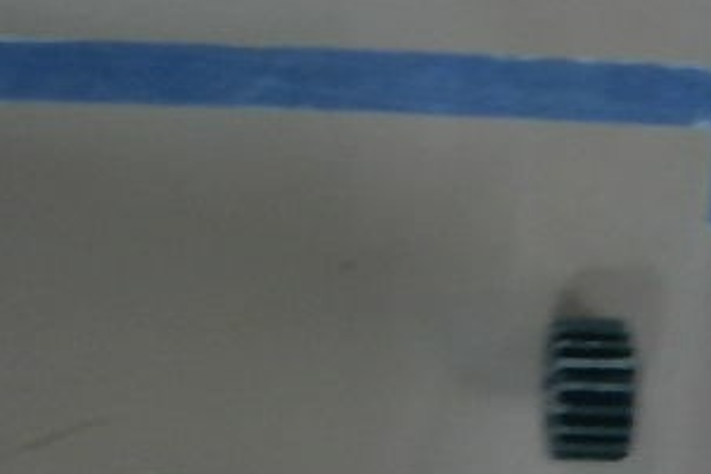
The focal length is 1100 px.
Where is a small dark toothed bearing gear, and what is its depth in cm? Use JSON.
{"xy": [591, 354], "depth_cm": 17.3}
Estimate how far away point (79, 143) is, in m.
0.175
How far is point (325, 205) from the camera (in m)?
0.178
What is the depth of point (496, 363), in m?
0.183
